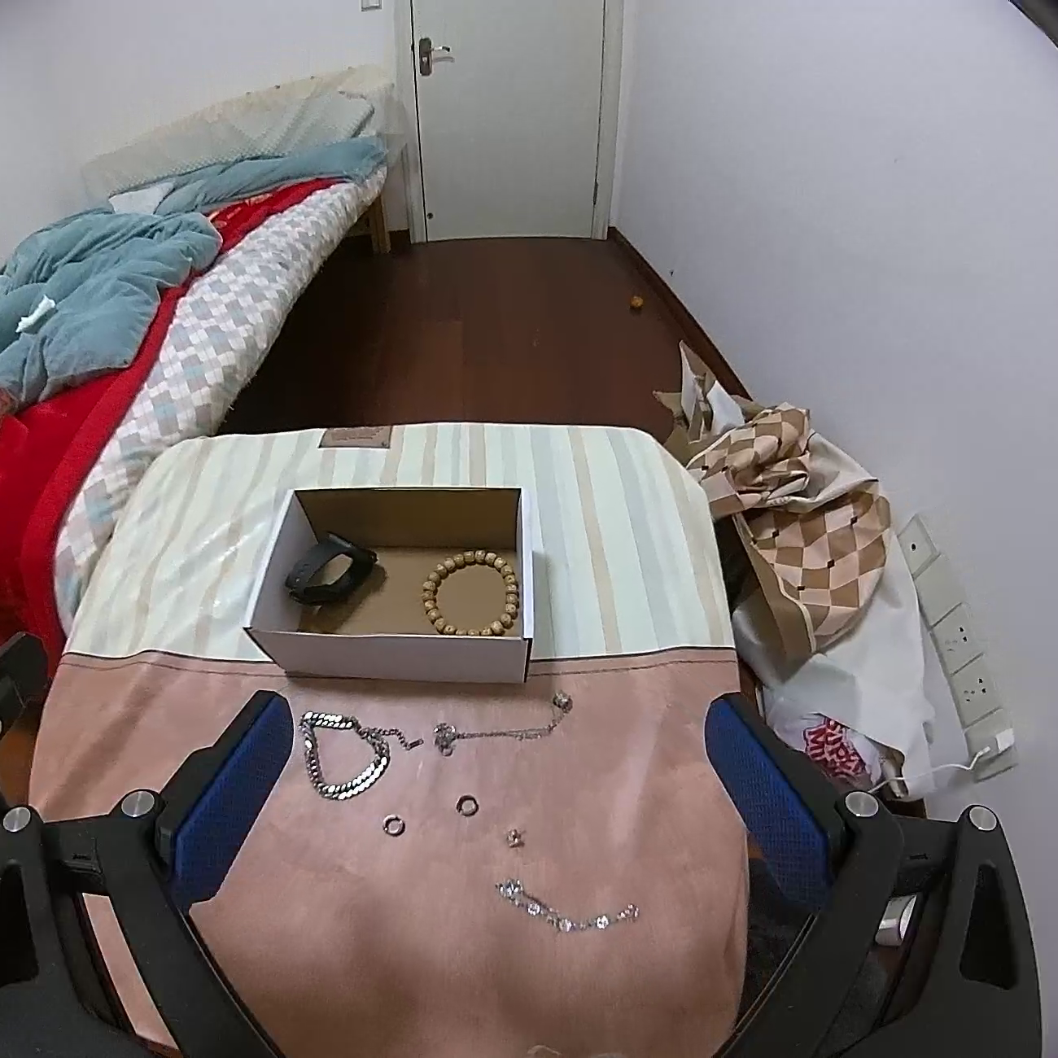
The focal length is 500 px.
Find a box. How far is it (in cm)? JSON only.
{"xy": [386, 519], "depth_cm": 38.6}
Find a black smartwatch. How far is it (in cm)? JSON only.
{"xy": [299, 578], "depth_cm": 33.6}
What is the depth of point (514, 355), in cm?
140.5
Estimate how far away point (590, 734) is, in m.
0.322
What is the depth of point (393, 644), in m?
0.296
